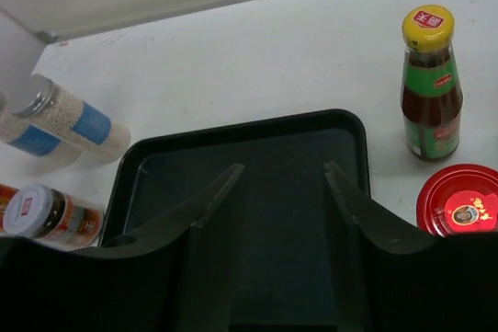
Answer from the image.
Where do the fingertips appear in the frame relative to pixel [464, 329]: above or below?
above
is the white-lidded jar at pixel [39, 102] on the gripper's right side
no
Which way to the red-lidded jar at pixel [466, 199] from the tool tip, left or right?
right
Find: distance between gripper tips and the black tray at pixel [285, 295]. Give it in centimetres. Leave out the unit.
26.8
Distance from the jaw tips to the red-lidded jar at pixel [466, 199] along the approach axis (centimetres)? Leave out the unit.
2.9
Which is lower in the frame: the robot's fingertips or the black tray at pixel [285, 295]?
the black tray at pixel [285, 295]
